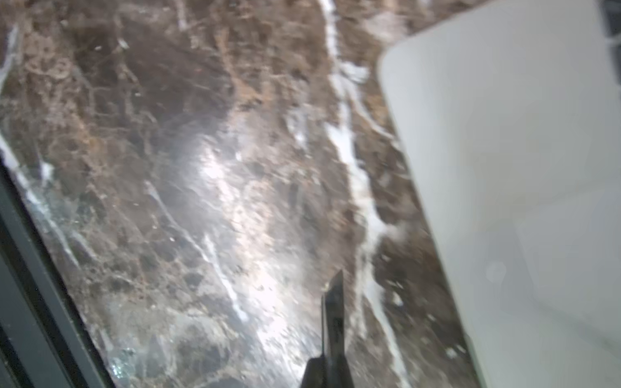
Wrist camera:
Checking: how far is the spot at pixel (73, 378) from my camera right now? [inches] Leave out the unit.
6.1
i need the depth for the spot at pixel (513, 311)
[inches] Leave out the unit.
4.8
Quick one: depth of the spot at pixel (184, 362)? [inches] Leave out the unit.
5.8
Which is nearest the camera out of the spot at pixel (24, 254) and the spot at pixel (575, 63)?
spot at pixel (575, 63)
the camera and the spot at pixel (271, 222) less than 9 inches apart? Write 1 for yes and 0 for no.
1
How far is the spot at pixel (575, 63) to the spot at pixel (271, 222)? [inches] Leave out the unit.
5.8
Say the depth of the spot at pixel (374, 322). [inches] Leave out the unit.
5.4
